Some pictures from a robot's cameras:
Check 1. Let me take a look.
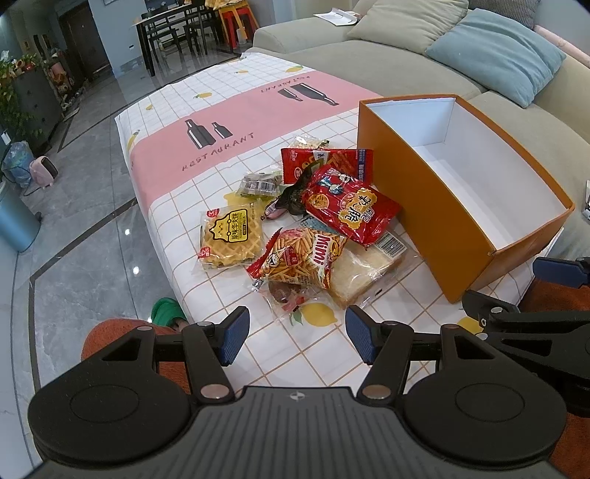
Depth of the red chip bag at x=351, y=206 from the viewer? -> About 322 millimeters.
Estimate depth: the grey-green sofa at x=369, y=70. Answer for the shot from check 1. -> About 701 millimeters.
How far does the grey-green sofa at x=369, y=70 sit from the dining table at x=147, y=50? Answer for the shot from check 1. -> About 3000 millimeters.
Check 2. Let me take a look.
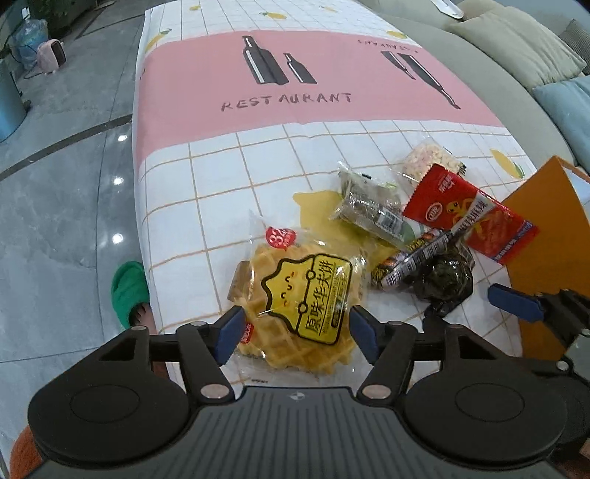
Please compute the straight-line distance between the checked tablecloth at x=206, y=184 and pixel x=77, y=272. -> About 577 millimeters.
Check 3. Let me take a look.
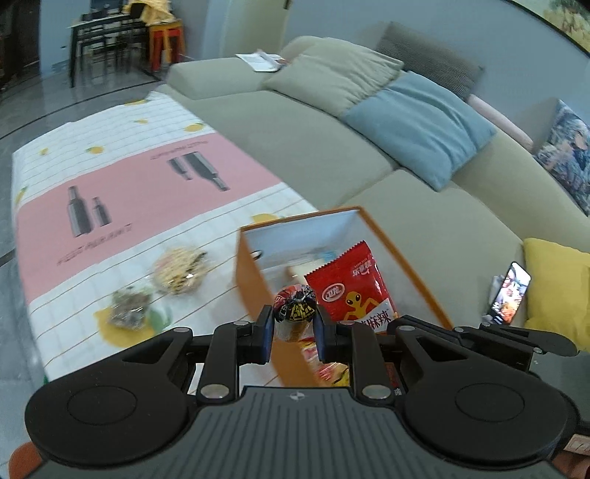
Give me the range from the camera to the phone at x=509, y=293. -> About 465 millimeters.
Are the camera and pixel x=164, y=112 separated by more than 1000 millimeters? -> Nope.
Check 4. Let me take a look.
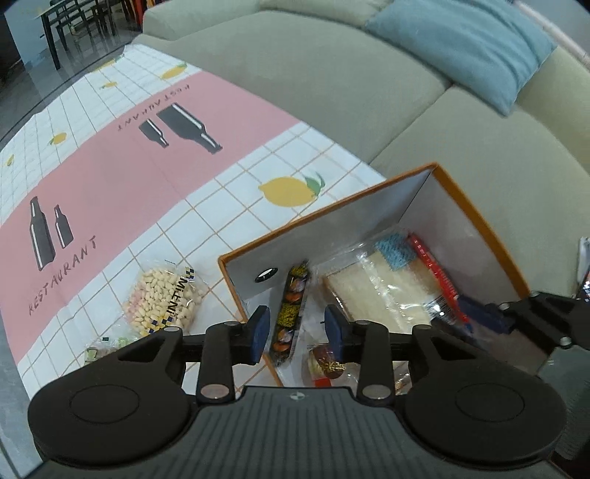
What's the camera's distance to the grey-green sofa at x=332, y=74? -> About 458 millimeters.
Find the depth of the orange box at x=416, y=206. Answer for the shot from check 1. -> About 307 millimeters.
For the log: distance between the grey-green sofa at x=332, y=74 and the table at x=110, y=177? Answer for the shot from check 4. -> About 436 millimeters.
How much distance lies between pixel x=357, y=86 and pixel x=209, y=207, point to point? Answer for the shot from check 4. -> About 357 millimeters.
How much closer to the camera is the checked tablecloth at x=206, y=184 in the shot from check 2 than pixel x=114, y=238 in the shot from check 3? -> 188 millimeters.
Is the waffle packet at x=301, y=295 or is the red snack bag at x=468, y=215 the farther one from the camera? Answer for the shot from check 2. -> The red snack bag.
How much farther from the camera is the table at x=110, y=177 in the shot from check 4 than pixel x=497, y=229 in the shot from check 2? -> 132 millimeters.
